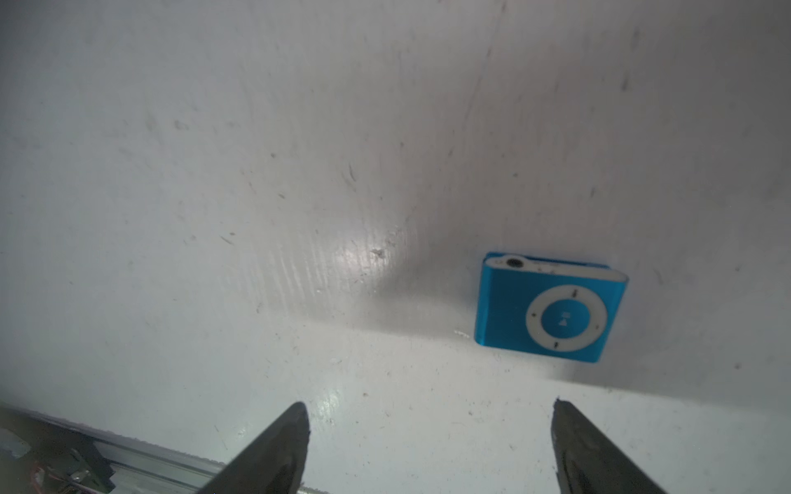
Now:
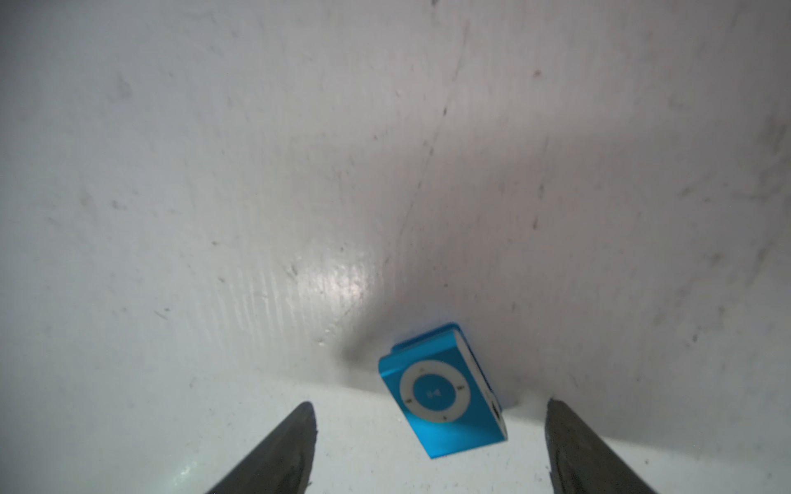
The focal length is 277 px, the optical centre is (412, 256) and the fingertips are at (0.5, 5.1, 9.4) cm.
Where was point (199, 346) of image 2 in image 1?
[264, 269]
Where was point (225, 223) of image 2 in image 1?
[281, 132]
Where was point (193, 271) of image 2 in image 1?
[254, 189]
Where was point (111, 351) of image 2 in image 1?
[187, 281]
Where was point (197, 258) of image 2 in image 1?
[257, 174]
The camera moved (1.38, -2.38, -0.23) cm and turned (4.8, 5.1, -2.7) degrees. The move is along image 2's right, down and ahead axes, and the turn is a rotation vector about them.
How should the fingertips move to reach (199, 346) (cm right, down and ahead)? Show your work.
Match in image 1: (264, 269)
Lens distortion: small
Corrected for the turn = (264, 269) rotated by (-4.8, -5.1, 2.7) degrees = (228, 286)
Parallax in y = 286 - 346 = -60 px
Pixels from centre = 286 - 256 = 30 px
Depth = (focal length * move down - pixels from centre * move ahead) / parallax = (277 * (-2.38) - 30 * (-0.23)) / (-60) = (-659.26 - (-6.9)) / (-60) = -652.36 / (-60) = 10.9 cm
Right of the camera: about -8.5 cm
Down from the camera: about 3.3 cm
Offset = (right, down, depth) - fingertips = (-8.5, 3.3, 10.9) - (0.5, 5.1, 9.4) = (-9.0, -1.8, 1.5) cm
Is that point where the fingertips would close? no
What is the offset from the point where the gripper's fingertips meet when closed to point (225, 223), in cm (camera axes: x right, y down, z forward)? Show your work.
Match in image 1: (281, 132)
Lens distortion: small
Corrected for the turn = (281, 132) rotated by (-4.8, -5.1, 2.7) degrees = (260, 147)
Parallax in y = 147 - 223 = -76 px
Pixels from centre = 147 - 256 = -109 px
Depth = (focal length * move down - pixels from centre * move ahead) / parallax = (277 * (-2.38) - (-109) * (-0.23)) / (-76) = (-659.26 - 25.07) / (-76) = -684.33 / (-76) = 9.0 cm
Right of the camera = (x - centre x) * depth / focal length = (225 - 412) * 9.0 / 277 = -6.1 cm
Down from the camera = (y - centre y) * depth / focal length = (223 - 256) * 9.0 / 277 = -1.1 cm
Offset = (right, down, depth) - fingertips = (-6.1, -1.1, 9.0) - (0.5, 5.1, 9.4) = (-6.6, -6.2, -0.4) cm
Is that point where the fingertips would close? no
